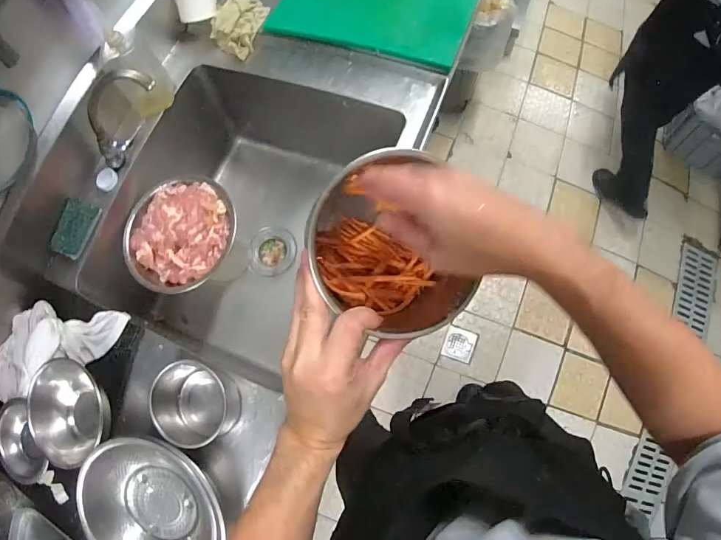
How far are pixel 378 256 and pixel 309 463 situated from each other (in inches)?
8.21

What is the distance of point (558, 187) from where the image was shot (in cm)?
171.6

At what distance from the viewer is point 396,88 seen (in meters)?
0.788

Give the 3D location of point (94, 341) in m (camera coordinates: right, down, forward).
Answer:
(-0.459, 0.121, 0.681)

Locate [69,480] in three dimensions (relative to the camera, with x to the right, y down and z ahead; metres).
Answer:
(-0.534, 0.377, 0.637)

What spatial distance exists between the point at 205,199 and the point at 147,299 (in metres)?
0.362

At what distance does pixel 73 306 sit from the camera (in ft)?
2.262

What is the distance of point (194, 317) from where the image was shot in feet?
3.371

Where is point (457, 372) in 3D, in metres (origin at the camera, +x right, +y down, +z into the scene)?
(0.339, 0.358, 1.538)

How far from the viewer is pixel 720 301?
1.566 metres

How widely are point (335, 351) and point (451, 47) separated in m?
0.679

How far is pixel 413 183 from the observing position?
1.039 feet

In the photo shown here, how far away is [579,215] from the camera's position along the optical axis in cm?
166.3

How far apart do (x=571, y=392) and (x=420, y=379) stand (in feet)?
1.813

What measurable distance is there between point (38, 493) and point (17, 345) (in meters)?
0.286

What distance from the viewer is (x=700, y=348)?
250 millimetres

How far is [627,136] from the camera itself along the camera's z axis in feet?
4.916

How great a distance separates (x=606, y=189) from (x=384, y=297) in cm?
161.0
